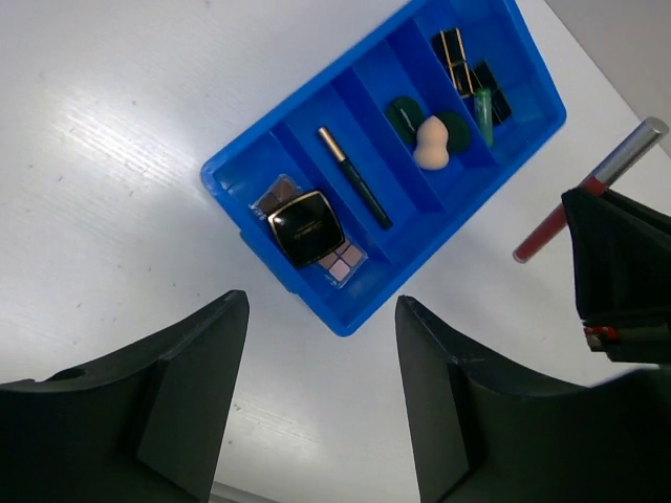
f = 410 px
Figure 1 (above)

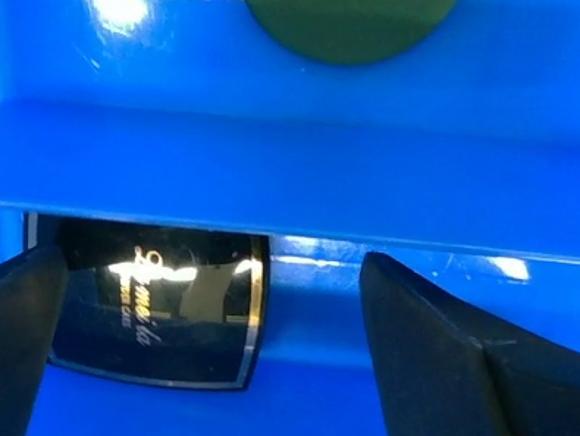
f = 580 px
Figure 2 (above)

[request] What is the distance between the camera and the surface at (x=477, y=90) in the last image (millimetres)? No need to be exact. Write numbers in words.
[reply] one hundred forty-seven millimetres
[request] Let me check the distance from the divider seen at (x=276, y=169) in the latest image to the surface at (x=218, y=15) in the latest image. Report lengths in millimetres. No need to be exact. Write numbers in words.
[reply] forty-three millimetres
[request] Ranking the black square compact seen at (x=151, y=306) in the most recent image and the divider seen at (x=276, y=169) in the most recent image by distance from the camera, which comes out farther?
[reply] the black square compact
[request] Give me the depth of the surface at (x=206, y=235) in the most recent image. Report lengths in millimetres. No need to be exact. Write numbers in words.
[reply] one hundred fifty millimetres
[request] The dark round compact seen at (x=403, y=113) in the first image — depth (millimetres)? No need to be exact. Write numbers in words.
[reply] four hundred forty-four millimetres
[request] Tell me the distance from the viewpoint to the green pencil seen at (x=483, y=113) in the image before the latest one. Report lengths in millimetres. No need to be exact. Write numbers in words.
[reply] four hundred sixty-nine millimetres
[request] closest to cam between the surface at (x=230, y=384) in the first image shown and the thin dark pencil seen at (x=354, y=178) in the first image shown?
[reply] the surface at (x=230, y=384) in the first image shown
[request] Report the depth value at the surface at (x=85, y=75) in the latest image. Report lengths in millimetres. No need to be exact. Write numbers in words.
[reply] one hundred forty-five millimetres
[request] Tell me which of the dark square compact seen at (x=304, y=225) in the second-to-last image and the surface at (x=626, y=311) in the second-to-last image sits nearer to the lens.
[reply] the surface at (x=626, y=311) in the second-to-last image
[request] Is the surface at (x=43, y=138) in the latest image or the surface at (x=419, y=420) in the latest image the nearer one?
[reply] the surface at (x=419, y=420) in the latest image
